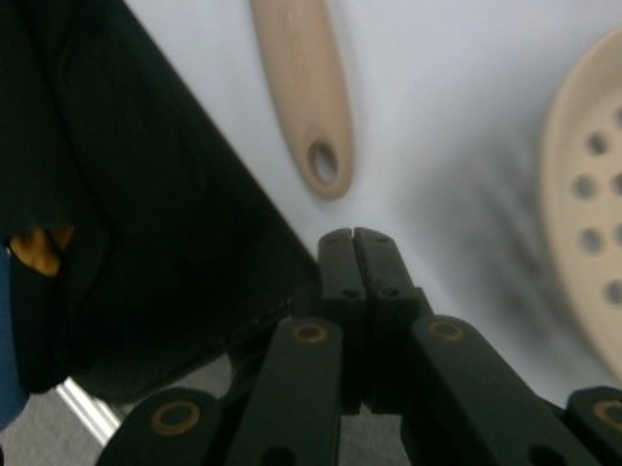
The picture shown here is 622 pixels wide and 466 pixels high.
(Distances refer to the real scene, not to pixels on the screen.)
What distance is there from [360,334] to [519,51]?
0.103m

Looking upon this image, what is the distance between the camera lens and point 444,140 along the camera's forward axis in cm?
13.4

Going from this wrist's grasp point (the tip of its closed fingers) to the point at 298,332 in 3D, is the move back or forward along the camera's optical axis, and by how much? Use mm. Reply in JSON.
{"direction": "back", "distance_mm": 43}

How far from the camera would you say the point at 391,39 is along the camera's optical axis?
131mm

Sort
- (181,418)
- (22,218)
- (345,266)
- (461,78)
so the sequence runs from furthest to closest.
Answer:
(22,218) > (461,78) > (345,266) > (181,418)

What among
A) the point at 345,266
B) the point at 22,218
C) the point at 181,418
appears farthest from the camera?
the point at 22,218

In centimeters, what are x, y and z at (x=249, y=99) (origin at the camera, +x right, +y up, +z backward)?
(-2.1, 4.5, -14.3)

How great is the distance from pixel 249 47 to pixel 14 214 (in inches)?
5.86

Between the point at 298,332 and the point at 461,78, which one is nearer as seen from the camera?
the point at 298,332

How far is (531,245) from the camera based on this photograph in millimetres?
134

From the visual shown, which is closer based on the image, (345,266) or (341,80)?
(345,266)

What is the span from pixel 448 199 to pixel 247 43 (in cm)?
8.3

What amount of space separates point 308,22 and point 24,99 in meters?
0.153

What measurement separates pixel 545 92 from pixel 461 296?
0.224 feet

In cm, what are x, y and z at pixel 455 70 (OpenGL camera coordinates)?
(4.5, 5.0, -12.9)

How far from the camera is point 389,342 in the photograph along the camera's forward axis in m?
0.077

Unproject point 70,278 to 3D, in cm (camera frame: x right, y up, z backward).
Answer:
(-13.4, -2.6, -23.6)

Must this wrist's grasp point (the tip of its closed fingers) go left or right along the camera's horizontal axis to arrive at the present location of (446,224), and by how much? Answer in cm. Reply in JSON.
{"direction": "right", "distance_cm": 3.5}

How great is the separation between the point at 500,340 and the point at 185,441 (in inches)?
4.74

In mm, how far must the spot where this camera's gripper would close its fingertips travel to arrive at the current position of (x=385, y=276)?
31

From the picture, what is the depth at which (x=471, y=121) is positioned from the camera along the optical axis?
0.430ft

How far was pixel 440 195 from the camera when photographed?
137 millimetres

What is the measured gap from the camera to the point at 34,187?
0.205 metres

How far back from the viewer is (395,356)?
0.078 m

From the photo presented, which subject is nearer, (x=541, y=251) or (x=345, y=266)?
(x=345, y=266)

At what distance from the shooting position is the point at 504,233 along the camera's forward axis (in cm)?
13.5

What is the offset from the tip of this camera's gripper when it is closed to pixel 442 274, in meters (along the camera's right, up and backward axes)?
(0.034, -0.008, -0.029)
